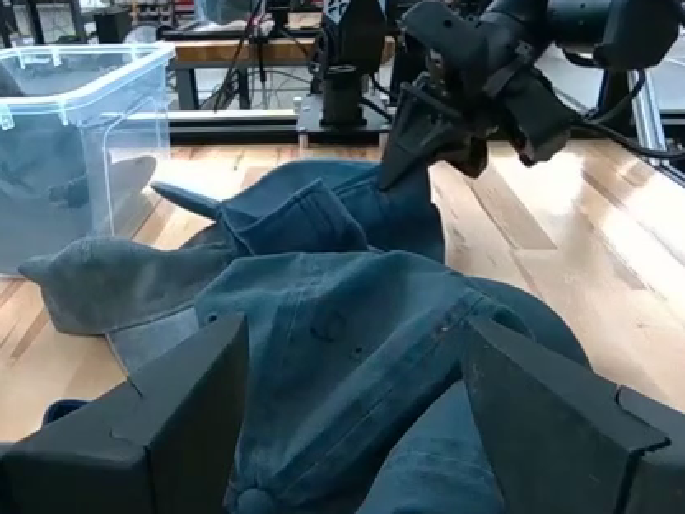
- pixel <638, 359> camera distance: 34.5 cm.
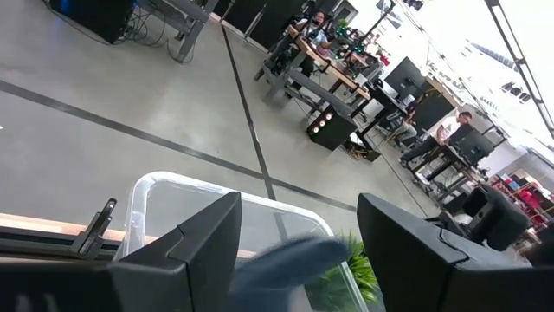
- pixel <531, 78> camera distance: 430.2 cm.
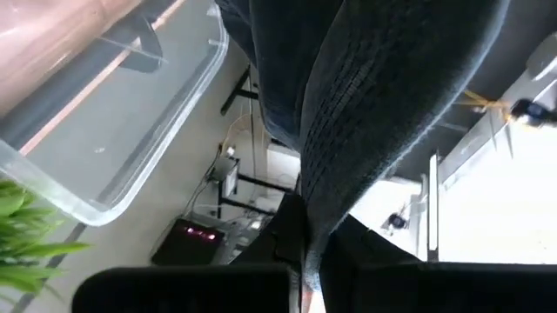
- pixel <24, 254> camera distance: 16.0 cm.
